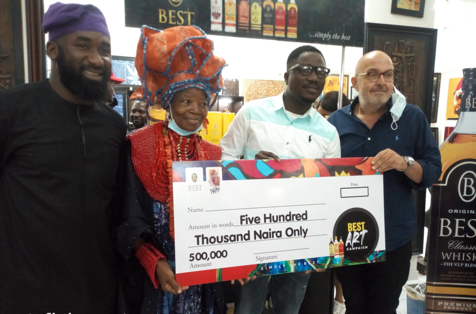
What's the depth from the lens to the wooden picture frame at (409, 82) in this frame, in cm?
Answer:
Its depth is about 178.4 cm.
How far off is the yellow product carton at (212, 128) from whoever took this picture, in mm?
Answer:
Looks like 2309 mm.
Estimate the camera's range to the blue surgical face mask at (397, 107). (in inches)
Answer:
48.4 in.
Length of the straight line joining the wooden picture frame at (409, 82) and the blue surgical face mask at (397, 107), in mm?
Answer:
I get 675 mm.
